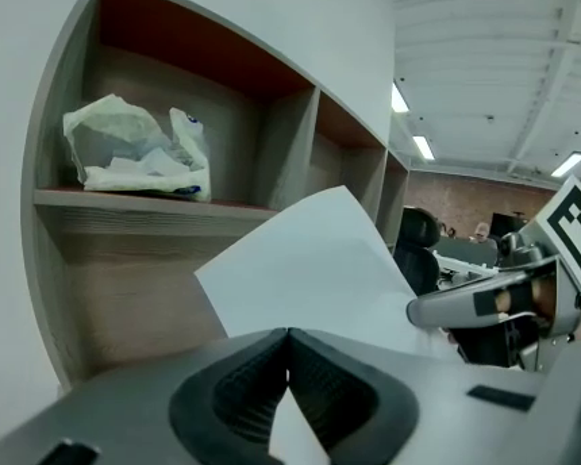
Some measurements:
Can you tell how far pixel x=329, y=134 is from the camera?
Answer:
Looking through the camera, pixel x=329, y=134 is about 19.0 inches away.
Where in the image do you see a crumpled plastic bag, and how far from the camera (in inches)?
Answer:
x=135, y=146, 6.2 inches
